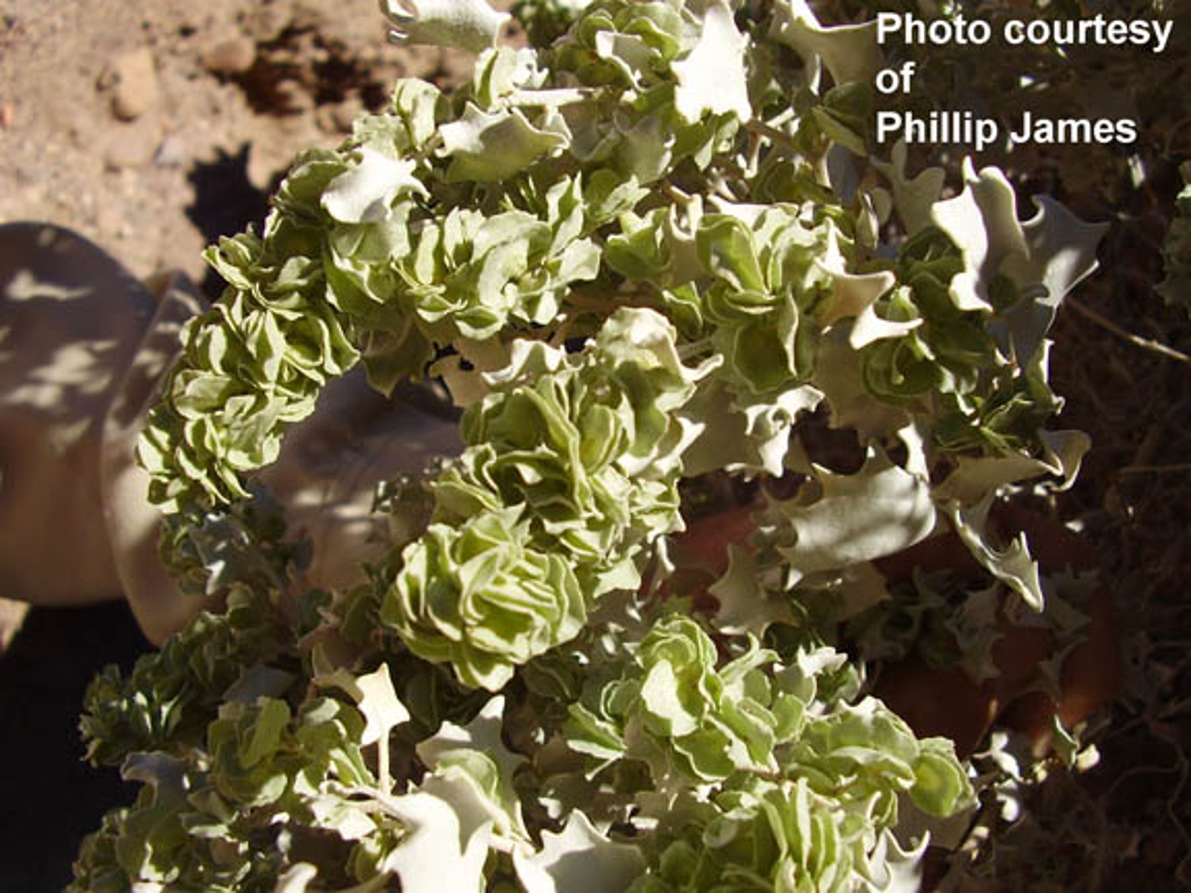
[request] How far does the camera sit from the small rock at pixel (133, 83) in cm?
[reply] about 79.7 cm
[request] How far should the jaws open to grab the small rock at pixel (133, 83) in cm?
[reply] about 2.3 cm
